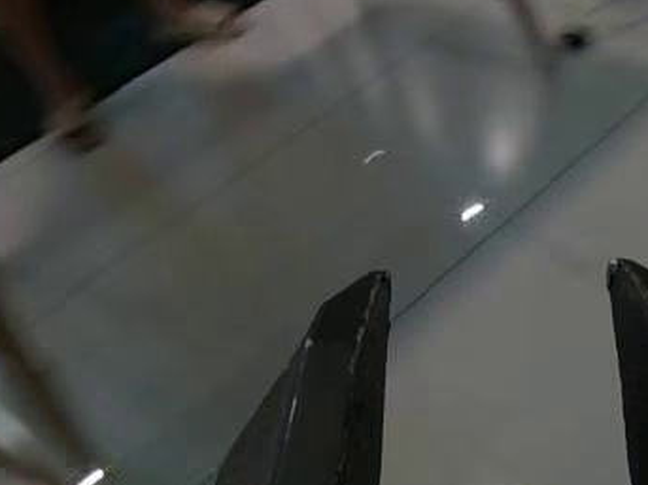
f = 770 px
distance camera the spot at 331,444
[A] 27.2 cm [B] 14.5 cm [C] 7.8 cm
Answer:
C
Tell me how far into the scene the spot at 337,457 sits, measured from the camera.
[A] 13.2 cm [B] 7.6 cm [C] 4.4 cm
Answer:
B
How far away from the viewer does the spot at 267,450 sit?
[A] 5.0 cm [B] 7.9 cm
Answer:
B
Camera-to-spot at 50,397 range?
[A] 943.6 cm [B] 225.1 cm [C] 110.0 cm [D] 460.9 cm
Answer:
C
